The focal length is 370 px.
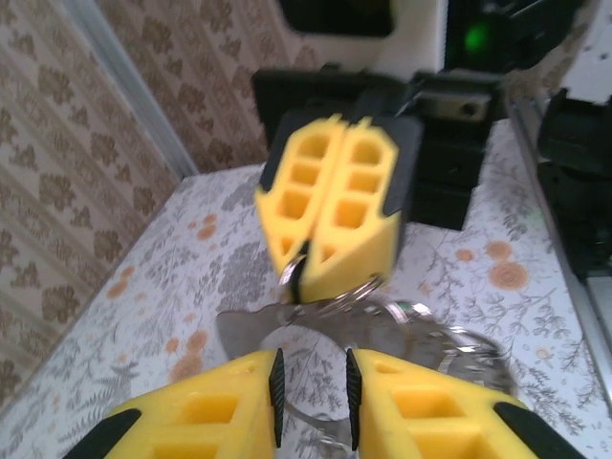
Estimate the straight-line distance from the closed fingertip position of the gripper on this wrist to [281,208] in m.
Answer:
0.056

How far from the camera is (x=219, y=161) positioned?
3.024ft

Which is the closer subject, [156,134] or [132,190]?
[132,190]

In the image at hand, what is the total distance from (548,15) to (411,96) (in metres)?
0.137

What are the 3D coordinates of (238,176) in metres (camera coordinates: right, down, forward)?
(-0.154, -0.117, 0.815)

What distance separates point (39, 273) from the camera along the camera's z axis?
0.611 m

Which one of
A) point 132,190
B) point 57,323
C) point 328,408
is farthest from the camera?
point 132,190

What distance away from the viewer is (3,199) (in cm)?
57.3

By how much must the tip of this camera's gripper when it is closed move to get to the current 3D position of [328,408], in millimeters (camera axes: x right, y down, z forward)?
(17, 145, 277)

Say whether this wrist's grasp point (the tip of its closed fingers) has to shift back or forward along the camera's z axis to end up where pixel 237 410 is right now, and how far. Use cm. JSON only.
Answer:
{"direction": "back", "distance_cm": 2.9}

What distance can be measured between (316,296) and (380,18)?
9.6 centimetres

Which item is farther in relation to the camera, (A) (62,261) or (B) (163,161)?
(B) (163,161)

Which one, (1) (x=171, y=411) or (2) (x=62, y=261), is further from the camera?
(2) (x=62, y=261)

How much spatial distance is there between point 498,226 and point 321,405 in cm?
30.8

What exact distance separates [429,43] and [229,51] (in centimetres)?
67.5

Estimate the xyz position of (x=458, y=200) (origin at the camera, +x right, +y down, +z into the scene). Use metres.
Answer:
(0.066, -0.013, 0.164)

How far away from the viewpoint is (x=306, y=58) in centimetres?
69.5

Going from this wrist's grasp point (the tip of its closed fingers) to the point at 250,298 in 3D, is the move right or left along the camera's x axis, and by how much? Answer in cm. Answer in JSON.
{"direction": "left", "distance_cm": 8.5}

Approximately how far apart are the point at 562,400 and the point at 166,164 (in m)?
0.878

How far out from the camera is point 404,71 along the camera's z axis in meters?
0.152

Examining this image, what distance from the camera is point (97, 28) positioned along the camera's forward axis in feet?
2.386

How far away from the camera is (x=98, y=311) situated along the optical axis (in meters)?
0.620

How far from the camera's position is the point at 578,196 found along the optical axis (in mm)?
404

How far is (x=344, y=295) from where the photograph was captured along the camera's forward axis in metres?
0.124

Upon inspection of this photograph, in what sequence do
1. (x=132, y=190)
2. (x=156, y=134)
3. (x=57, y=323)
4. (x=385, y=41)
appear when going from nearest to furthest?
(x=385, y=41) → (x=57, y=323) → (x=132, y=190) → (x=156, y=134)

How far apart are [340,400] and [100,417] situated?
307mm

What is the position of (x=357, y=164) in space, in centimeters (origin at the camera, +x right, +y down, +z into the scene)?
(1.7, -2.3, 13.4)
